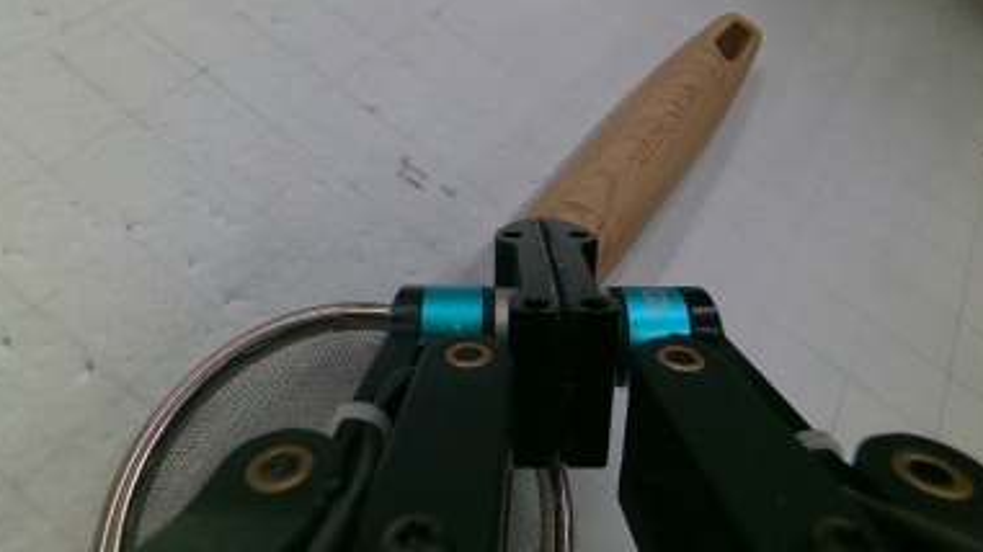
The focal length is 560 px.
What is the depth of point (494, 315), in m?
0.079
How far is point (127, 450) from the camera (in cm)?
8.9
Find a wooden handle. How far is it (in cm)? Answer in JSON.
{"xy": [625, 168], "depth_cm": 12.4}
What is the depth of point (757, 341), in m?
0.133
